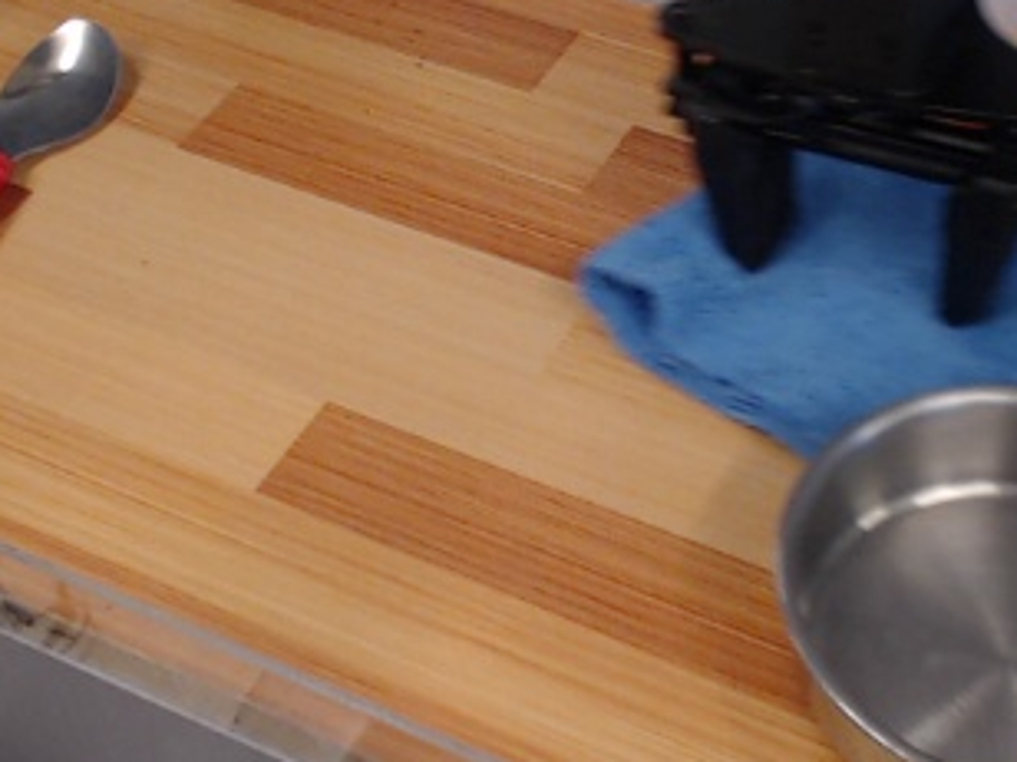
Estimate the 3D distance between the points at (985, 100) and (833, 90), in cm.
3.3
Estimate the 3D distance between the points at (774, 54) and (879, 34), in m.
0.033
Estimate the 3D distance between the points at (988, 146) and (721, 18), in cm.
6.8
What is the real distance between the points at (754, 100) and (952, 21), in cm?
5.1
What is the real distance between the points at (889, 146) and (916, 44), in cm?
3.6
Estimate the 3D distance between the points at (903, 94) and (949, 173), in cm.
2.8
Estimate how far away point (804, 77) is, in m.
0.443
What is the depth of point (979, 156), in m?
0.444
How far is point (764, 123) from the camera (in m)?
0.468
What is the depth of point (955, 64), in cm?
43.9
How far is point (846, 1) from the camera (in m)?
0.422
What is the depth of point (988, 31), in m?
0.446
